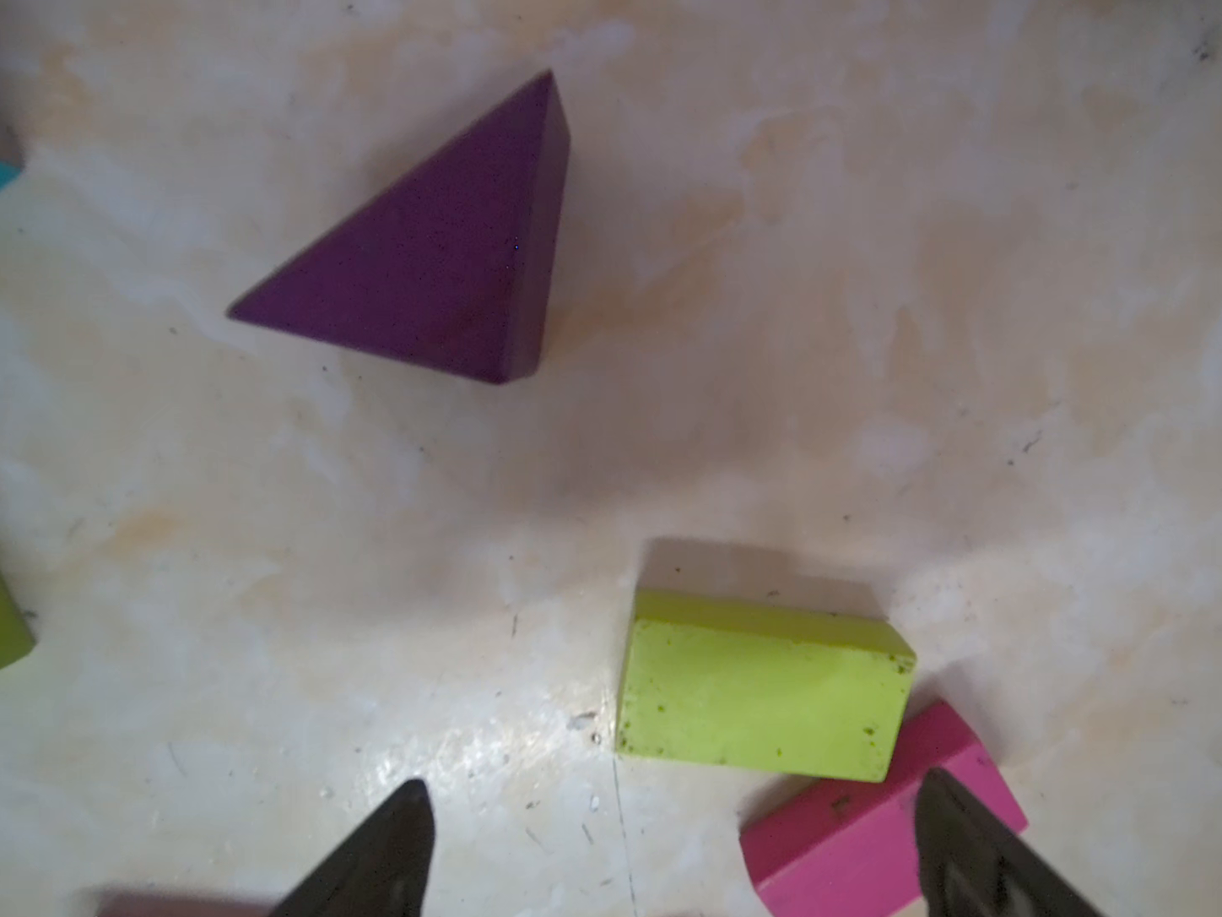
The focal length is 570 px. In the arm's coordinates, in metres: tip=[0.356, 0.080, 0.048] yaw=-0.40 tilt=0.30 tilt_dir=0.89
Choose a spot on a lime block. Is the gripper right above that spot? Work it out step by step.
Lime block: pixel (763, 689)
Where the gripper would land: (654, 735)
Offset right in the image ≈ 0.023 m
Offset up in the image ≈ 0.009 m
Image right, in the arm's axes = (cos(yaw), sin(yaw)) = (cos(-0.40), sin(-0.40)) = (0.921, -0.389)
Image up, in the arm's axes = (-sin(yaw), cos(yaw)) = (0.389, 0.921)
Move = offset right * image right + offset up * image up = 0.023 * (0.921, -0.389) + 0.009 * (0.389, 0.921) = (0.025, -0.001) m
Goal = tip + move = (0.356, 0.080) + (0.025, -0.001) = (0.381, 0.079) m
Length of the move = sqrt(0.025^2 + (-0.001)^2) = 0.025 m
Lined up (within 0.02 m)? 0.025 >= 0.02, so no
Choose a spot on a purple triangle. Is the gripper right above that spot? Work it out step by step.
Purple triangle: pixel (436, 253)
Where the gripper would land: (654, 735)
Offset right in the image ≈ -0.035 m
Offset up in the image ≈ 0.084 m
Image right, in the arm's axes = (cos(yaw), sin(yaw)) = (cos(-0.40), sin(-0.40)) = (0.921, -0.389)
Image up, in the arm's axes = (-sin(yaw), cos(yaw)) = (0.389, 0.921)
Move = offset right * image right + offset up * image up = -0.035 * (0.921, -0.389) + 0.084 * (0.389, 0.921) = (0.000, 0.091) m
Goal = tip + move = (0.356, 0.080) + (0.000, 0.091) = (0.356, 0.171) m
Length of the move = sqrt(0.000^2 + 0.091^2) = 0.091 m
Lined up (within 0.02 m)? 0.091 >= 0.02, so no
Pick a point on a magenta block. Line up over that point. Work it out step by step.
Magenta block: pixel (859, 865)
Where the gripper would land: (654, 735)
Offset right in the image ≈ 0.048 m
Offset up in the image ≈ -0.035 m
Image right, in the arm's axes = (cos(yaw), sin(yaw)) = (cos(-0.40), sin(-0.40)) = (0.921, -0.389)
Image up, in the arm's axes = (-sin(yaw), cos(yaw)) = (0.389, 0.921)
Move = offset right * image right + offset up * image up = 0.048 * (0.921, -0.389) + (-0.035) * (0.389, 0.921) = (0.031, -0.051) m
Goal = tip + move = (0.356, 0.080) + (0.031, -0.051) = (0.387, 0.029) m
Length of the move = sqrt(0.031^2 + (-0.051)^2) = 0.060 m
Lined up already (within 0.02 m)? 0.060 >= 0.02, so no
